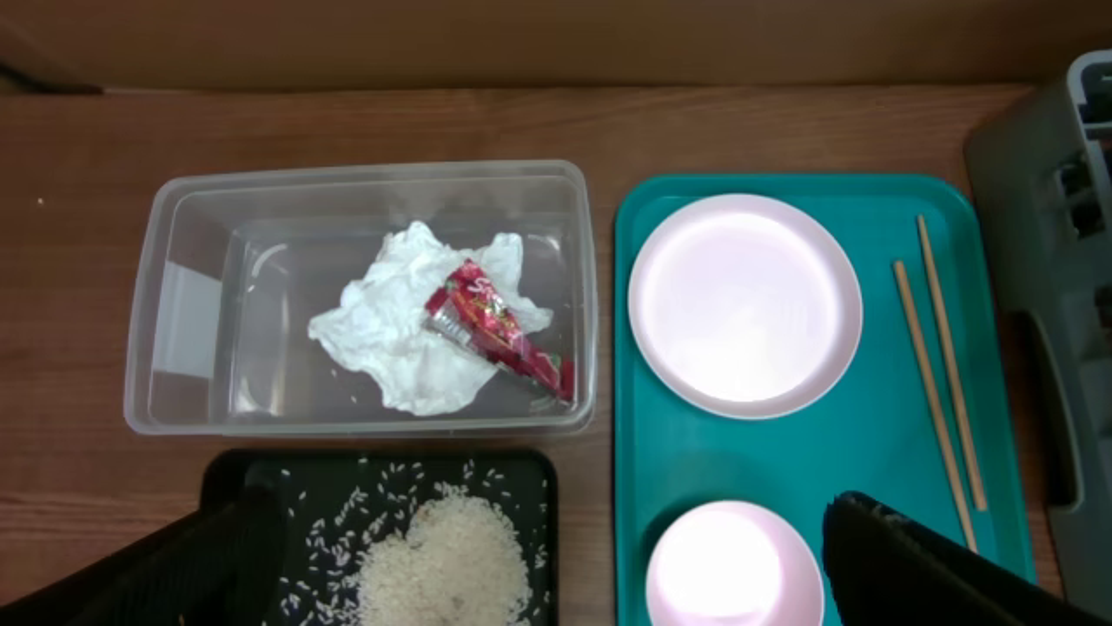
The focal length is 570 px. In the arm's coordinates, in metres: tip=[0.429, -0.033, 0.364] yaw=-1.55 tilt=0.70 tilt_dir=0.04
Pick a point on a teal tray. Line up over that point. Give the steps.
Teal tray: pixel (697, 458)
Where the gripper would land: (563, 466)
Gap right in the picture ≈ 0.107 m
Gap up in the picture ≈ 0.008 m
Picture right, in the arm's axes = (cos(yaw), sin(yaw)) = (cos(-1.55), sin(-1.55)) = (0.021, -1.000)
Picture up, in the arm's axes = (-sin(yaw), cos(yaw)) = (1.000, 0.021)
Move = gap right × picture right + gap up × picture up = 0.107 × (0.021, -1.000) + 0.008 × (1.000, 0.021) = (0.010, -0.107) m
Goal = tip + move = (0.429, -0.033) + (0.010, -0.107) = (0.439, -0.140) m
Length of the move = √(0.010² + (-0.107)²) = 0.107 m
Lined up before the move (within 0.02 m)? 0.107 ≥ 0.02, so no
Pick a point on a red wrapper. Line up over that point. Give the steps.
Red wrapper: pixel (473, 319)
Where the gripper would land: (563, 466)
Gap right in the picture ≈ -0.069 m
Gap up in the picture ≈ 0.108 m
Picture right, in the arm's axes = (cos(yaw), sin(yaw)) = (cos(-1.55), sin(-1.55)) = (0.021, -1.000)
Picture up, in the arm's axes = (-sin(yaw), cos(yaw)) = (1.000, 0.021)
Move = gap right × picture right + gap up × picture up = -0.069 × (0.021, -1.000) + 0.108 × (1.000, 0.021) = (0.107, 0.071) m
Goal = tip + move = (0.429, -0.033) + (0.107, 0.071) = (0.536, 0.038) m
Length of the move = √(0.107² + 0.071²) = 0.128 m
Lined up before the move (within 0.02 m)? 0.128 ≥ 0.02, so no
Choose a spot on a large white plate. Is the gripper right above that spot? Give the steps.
Large white plate: pixel (742, 284)
Where the gripper would land: (563, 466)
Gap right in the picture ≈ 0.150 m
Gap up in the picture ≈ 0.151 m
Picture right, in the arm's axes = (cos(yaw), sin(yaw)) = (cos(-1.55), sin(-1.55)) = (0.021, -1.000)
Picture up, in the arm's axes = (-sin(yaw), cos(yaw)) = (1.000, 0.021)
Move = gap right × picture right + gap up × picture up = 0.150 × (0.021, -1.000) + 0.151 × (1.000, 0.021) = (0.154, -0.147) m
Goal = tip + move = (0.429, -0.033) + (0.154, -0.147) = (0.583, -0.180) m
Length of the move = √(0.154² + (-0.147)²) = 0.213 m
Lined up (within 0.02 m)? 0.213 ≥ 0.02, so no
